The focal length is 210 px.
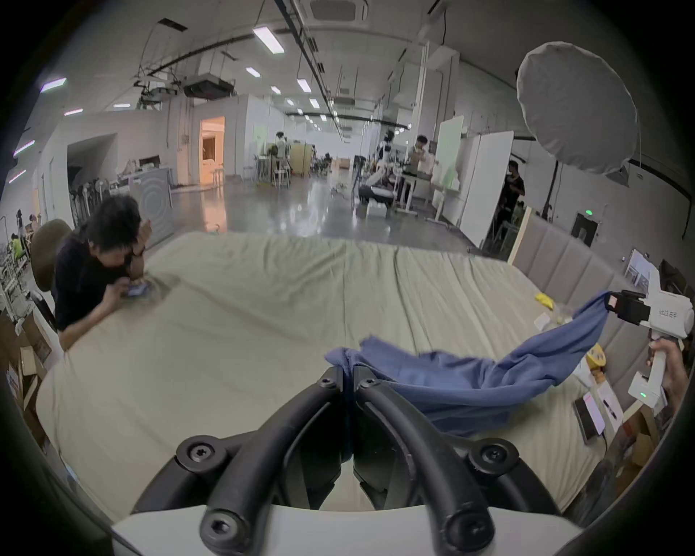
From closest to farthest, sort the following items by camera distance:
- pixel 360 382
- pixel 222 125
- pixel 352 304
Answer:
1. pixel 360 382
2. pixel 352 304
3. pixel 222 125

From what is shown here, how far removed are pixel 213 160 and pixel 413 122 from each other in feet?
20.960

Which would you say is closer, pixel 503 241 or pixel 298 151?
pixel 503 241

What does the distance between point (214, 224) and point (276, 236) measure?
2320 mm

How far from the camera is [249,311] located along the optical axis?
0.492 m

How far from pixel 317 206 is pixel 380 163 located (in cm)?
148.0

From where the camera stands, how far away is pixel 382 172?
362.0 cm

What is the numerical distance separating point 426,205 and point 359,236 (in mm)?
3174

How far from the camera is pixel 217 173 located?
200.10 inches

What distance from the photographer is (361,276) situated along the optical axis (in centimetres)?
70.6

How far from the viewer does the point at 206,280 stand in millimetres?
574

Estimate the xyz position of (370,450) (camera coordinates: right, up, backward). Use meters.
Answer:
(0.010, -0.076, -0.070)

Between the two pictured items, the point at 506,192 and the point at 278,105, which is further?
the point at 278,105

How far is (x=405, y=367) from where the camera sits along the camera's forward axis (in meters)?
0.395

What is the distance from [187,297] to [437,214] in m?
4.033

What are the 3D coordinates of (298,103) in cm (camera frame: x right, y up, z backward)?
(-165.7, 589.8, -516.4)

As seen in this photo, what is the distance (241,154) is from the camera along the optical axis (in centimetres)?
510.4

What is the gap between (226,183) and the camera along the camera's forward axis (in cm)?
516.2

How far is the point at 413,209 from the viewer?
423.5cm

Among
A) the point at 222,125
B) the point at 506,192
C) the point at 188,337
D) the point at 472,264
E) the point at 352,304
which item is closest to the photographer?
the point at 188,337

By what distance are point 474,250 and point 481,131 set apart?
18.288ft

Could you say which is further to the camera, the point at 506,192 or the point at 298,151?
the point at 298,151

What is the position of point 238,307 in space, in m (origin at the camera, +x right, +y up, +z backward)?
(-0.290, -0.077, -0.496)
